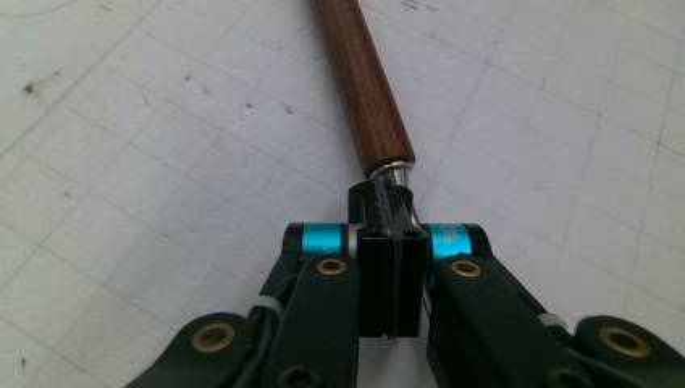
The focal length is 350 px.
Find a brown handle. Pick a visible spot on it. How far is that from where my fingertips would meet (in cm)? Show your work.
Where the fingertips would meet: at (372, 217), depth ≈ 11.4 cm
Brown handle: at (369, 107), depth ≈ 9.3 cm
Ahead = object depth - fingertip depth = 9.3 - 11.4 = -2.1 cm
Right of the fingertips ≈ -0.3 cm
Down from the fingertips ≈ -3.0 cm
Total distance = sqrt(ahead^2 + right^2 + down^2) = sqrt((-2.1)^2 + (-0.3)^2 + (-3.0)^2) = 3.7 cm
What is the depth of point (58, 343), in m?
0.094
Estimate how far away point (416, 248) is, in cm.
7.4
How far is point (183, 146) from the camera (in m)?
0.117
